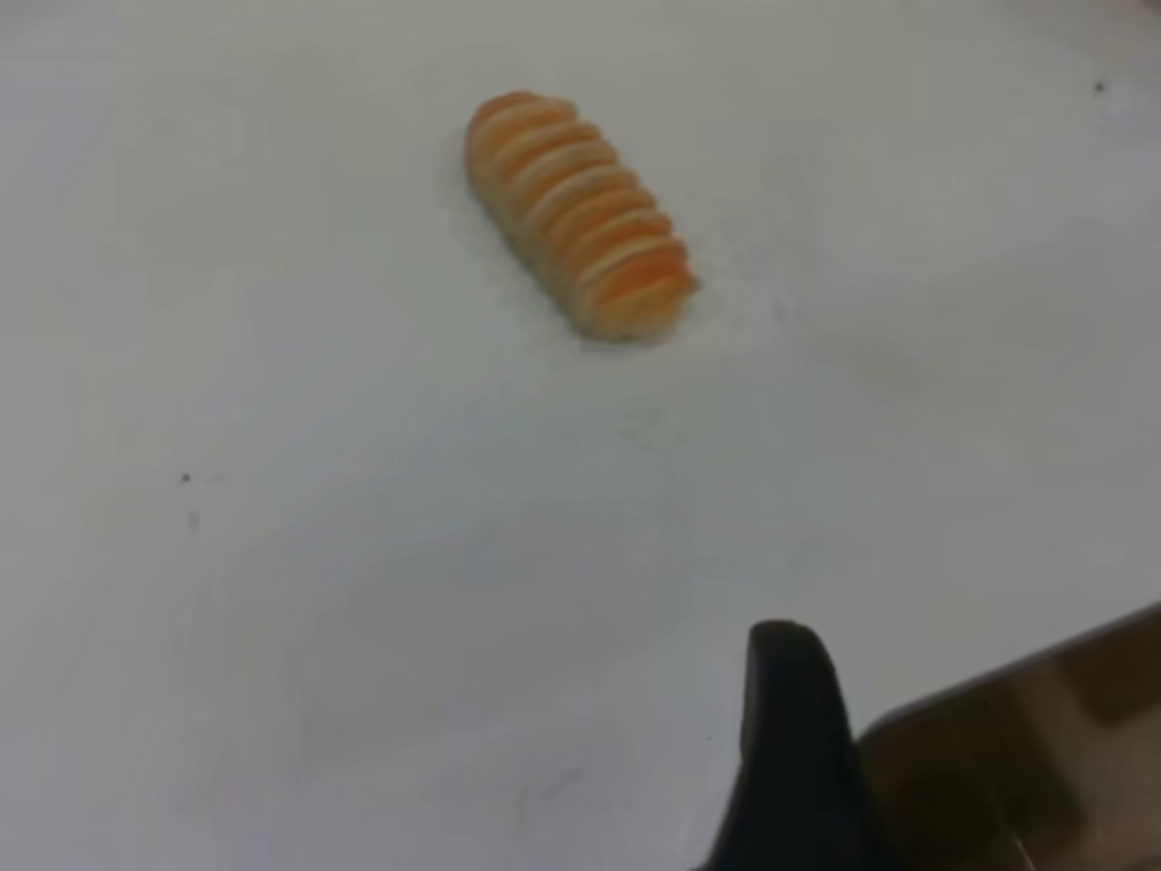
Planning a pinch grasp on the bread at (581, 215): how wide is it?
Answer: 0.065 metres
